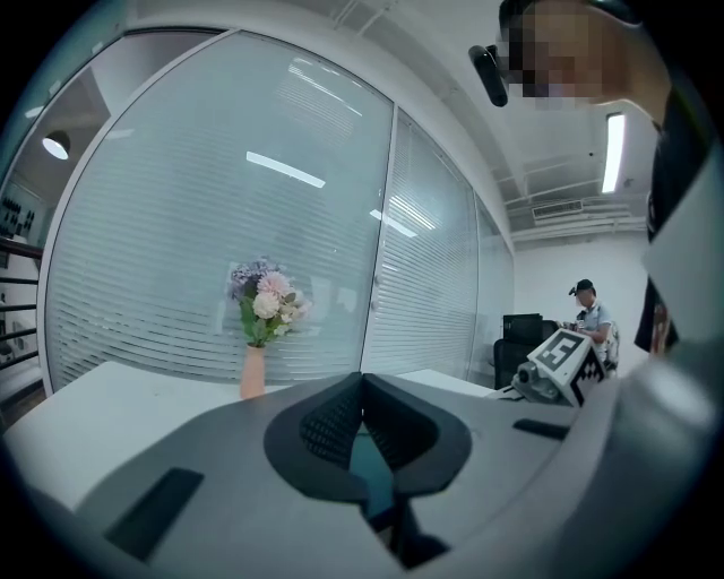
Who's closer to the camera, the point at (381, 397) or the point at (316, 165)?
point at (381, 397)

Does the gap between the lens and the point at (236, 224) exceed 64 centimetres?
No

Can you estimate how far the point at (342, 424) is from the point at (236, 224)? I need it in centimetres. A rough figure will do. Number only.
52

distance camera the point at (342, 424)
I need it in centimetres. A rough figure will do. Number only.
8

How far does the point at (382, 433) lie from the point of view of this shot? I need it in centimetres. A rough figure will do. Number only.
8

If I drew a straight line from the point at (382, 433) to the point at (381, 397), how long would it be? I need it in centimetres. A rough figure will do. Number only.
2

